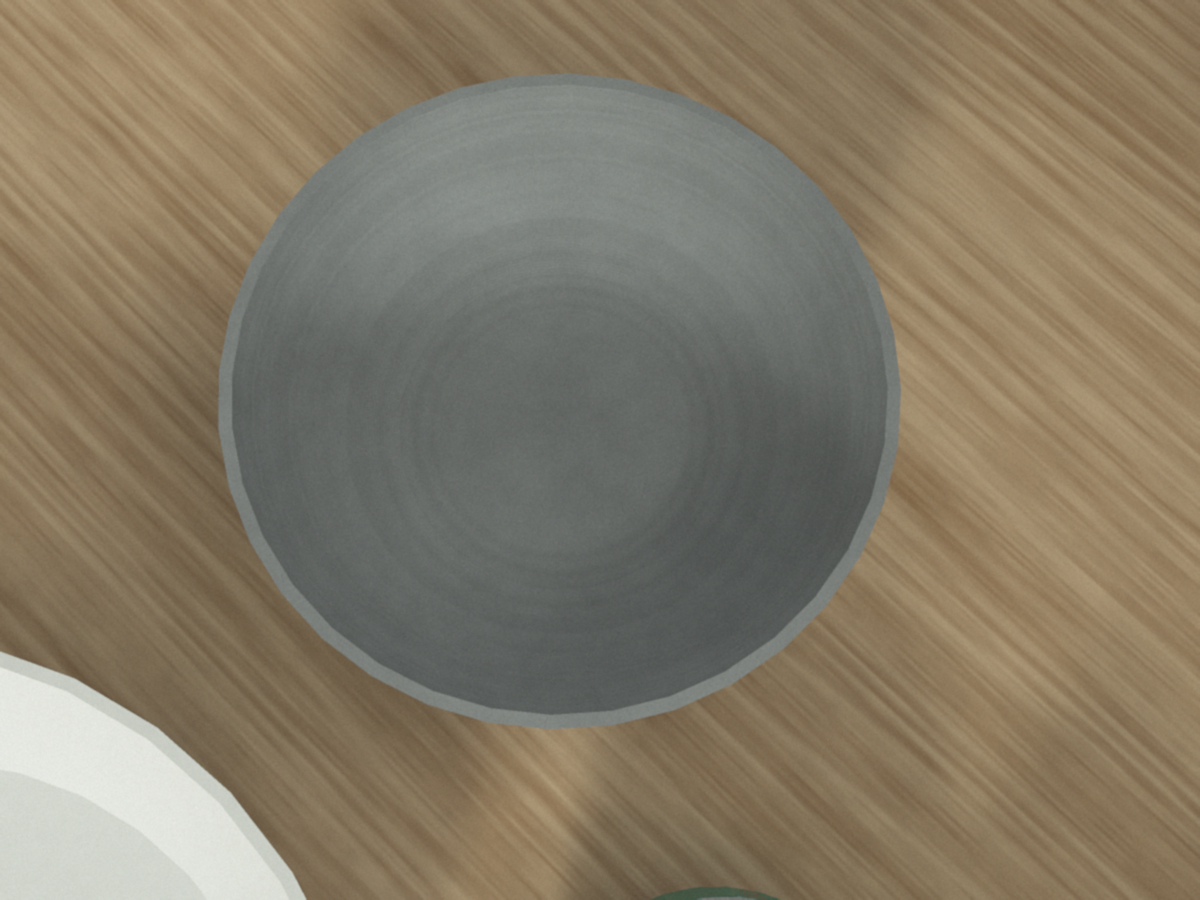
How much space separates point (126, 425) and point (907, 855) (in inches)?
8.77

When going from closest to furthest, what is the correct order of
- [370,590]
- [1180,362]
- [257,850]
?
[257,850]
[370,590]
[1180,362]

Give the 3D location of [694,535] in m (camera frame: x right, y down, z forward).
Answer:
(0.024, 0.021, 0.326)

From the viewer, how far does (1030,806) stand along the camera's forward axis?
318 mm

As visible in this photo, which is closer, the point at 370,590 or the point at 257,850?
the point at 257,850

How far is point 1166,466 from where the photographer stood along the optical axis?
13.35 inches

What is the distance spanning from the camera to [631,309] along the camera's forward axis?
34.2cm

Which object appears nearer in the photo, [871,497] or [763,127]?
[871,497]

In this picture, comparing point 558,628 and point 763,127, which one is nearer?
point 558,628

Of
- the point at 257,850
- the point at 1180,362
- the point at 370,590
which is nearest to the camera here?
the point at 257,850

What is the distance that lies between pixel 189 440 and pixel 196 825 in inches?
3.93

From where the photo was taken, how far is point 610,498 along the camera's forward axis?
33.1 cm

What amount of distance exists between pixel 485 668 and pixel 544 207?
0.12 meters

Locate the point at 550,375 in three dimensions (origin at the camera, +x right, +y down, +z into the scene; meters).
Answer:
(-0.013, -0.019, 0.338)

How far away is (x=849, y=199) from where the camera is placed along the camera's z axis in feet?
1.17

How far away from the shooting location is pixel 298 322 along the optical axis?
0.31 metres

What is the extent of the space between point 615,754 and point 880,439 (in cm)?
10.0

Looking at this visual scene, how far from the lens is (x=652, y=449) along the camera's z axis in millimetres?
334

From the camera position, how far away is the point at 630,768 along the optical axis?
319mm

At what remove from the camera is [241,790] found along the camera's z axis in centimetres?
31.6

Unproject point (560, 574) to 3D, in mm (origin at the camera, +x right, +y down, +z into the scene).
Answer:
(-10, 31, 325)

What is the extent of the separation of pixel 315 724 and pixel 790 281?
0.522 feet

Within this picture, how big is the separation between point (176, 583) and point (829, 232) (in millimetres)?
182
